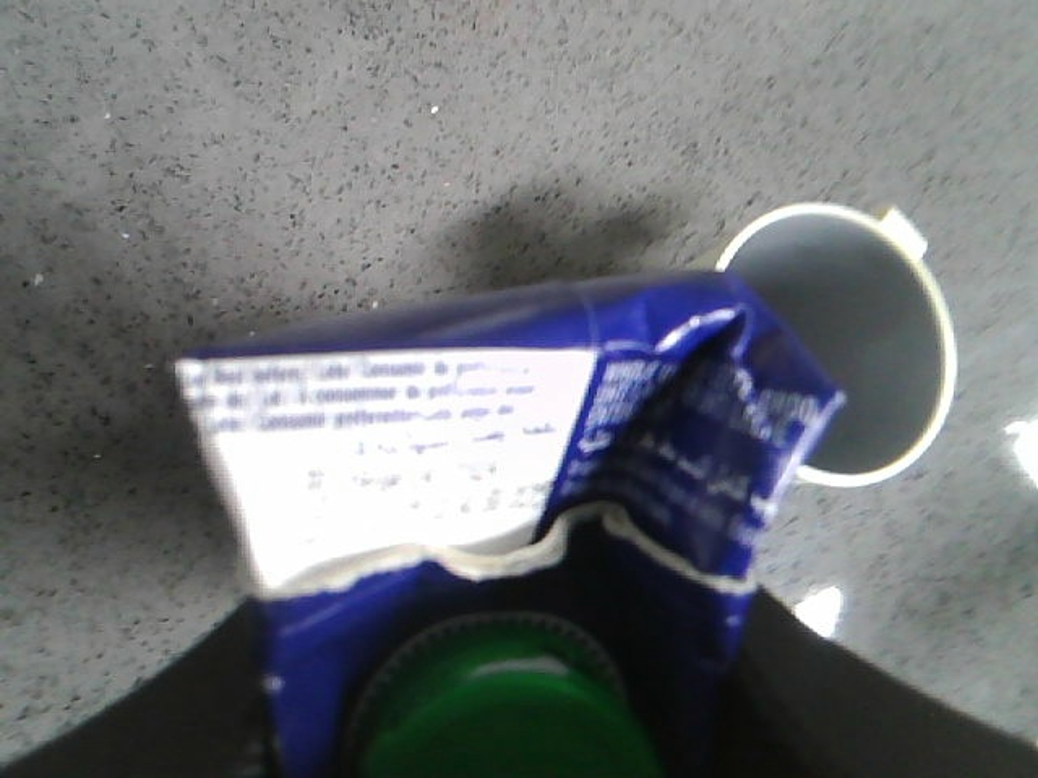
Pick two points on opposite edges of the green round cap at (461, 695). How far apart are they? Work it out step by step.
Physical size ≈ 2.5 cm
Opposite edges: (365, 695), (621, 695)
Size in pixels = 621 - 365 = 256 px
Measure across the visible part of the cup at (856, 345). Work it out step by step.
Physical size ≈ 8.2 cm
Opposite edges: (800, 203), (905, 467)
Size in pixels = sqrt((905 - 800)^2 + (467 - 203)^2) = 284 px
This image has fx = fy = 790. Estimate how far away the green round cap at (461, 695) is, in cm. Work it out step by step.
Depth = focal length * physical size / size in pixels = 790 * 2.5 / 256 = 7.7 cm
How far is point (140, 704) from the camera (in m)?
0.071
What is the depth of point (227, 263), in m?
0.292
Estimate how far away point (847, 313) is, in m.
0.263
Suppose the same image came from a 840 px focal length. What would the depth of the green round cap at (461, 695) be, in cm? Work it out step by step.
Depth = focal length * physical size / size in pixels = 840 * 2.5 / 256 = 8.2 cm
